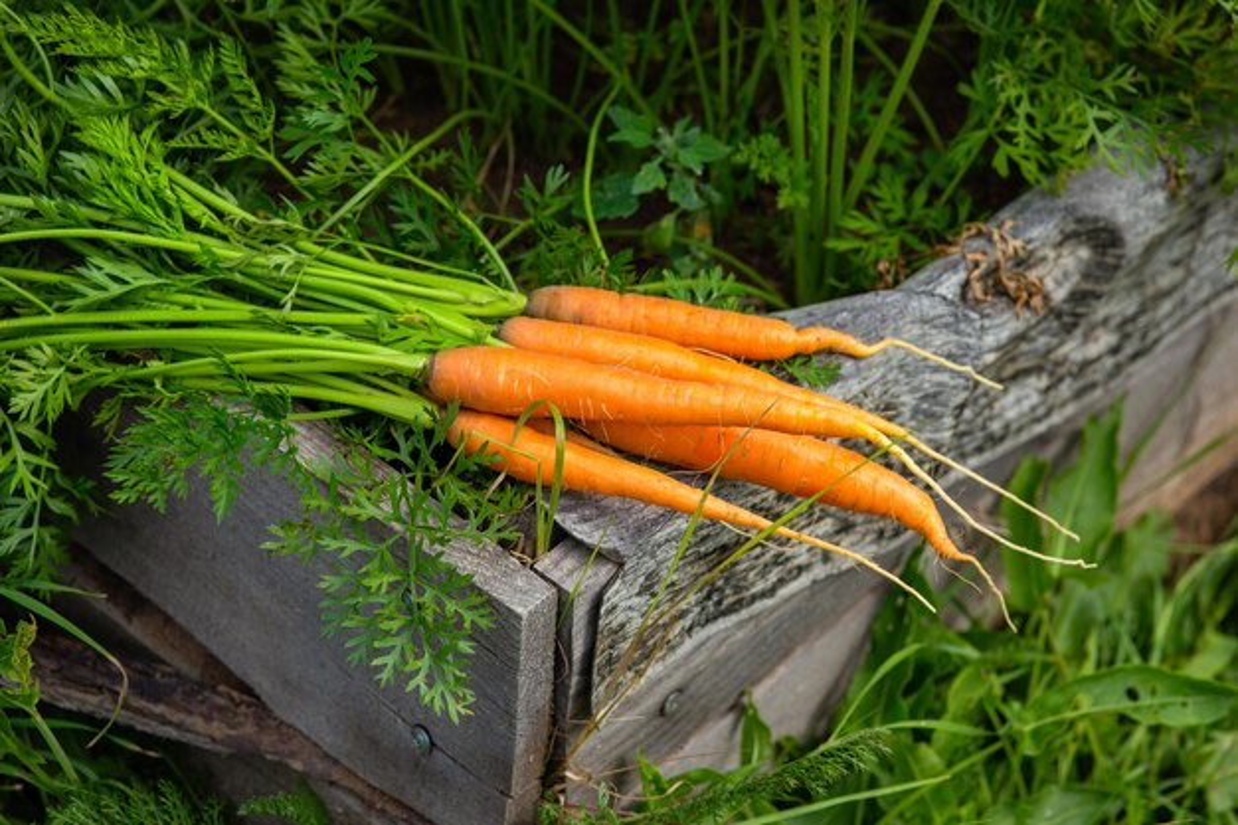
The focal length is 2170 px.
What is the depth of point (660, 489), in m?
0.81
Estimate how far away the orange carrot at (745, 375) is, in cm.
84.5
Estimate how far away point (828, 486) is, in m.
0.84
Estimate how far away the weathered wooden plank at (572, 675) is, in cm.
80.5
